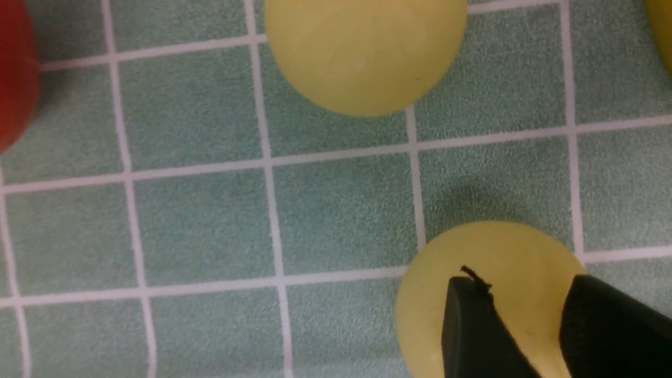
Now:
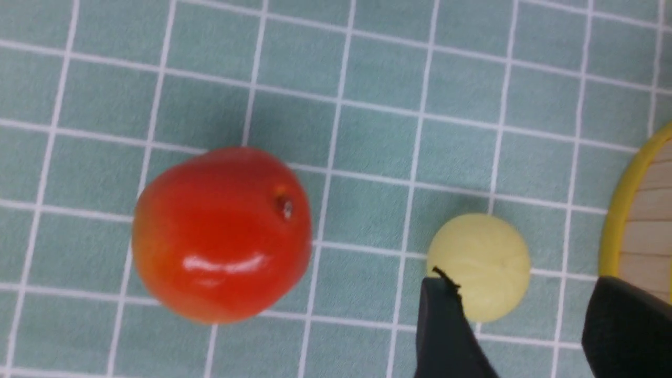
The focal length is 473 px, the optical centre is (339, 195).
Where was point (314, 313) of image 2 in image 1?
[134, 168]
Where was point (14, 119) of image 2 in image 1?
out of view
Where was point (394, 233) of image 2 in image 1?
[227, 9]
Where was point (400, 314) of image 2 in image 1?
[270, 142]
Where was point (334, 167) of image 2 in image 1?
out of view
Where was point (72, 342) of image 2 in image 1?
out of view
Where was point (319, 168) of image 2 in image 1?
out of view
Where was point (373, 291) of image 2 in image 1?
[216, 113]
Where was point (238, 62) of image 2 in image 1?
out of view
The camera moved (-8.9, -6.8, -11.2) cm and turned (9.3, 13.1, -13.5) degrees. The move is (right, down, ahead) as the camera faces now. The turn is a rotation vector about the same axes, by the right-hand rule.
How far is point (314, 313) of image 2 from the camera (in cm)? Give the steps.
Same point in image 1: (134, 168)
Lens distortion: small
Corrected for the turn = (134, 168) rotated by (-9.3, -13.1, 13.5) degrees = (-4, 179)
Parallax in x = -4 - 314 = -318 px
Pixels from centre = -4 - 339 = -343 px
Depth = (focal length × move right - pixels from centre × move ahead) / parallax = (473 × (-8.9) - (-343) × (-11.2)) / (-318) = (-4209.7 - 3841.6) / (-318) = -8051.3 / (-318) = 25.3 cm
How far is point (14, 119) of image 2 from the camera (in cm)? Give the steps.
Same point in image 1: out of view, so can't triangulate
Depth ≈ 24.1 cm
